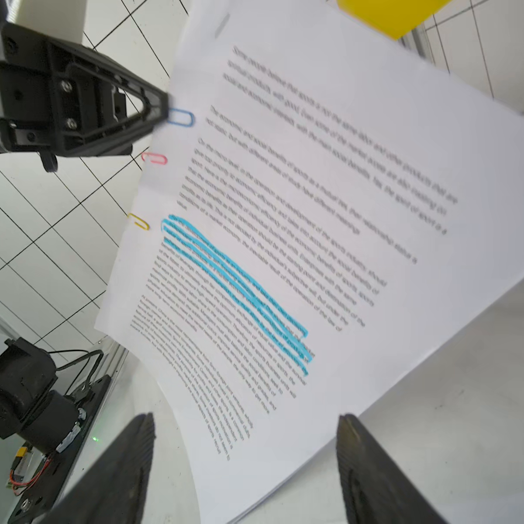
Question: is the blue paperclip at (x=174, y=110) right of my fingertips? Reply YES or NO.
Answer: NO

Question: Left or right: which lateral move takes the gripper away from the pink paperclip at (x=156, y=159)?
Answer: right

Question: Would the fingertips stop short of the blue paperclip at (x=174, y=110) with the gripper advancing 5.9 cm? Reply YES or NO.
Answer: YES

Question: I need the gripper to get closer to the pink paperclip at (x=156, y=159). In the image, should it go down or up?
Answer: up

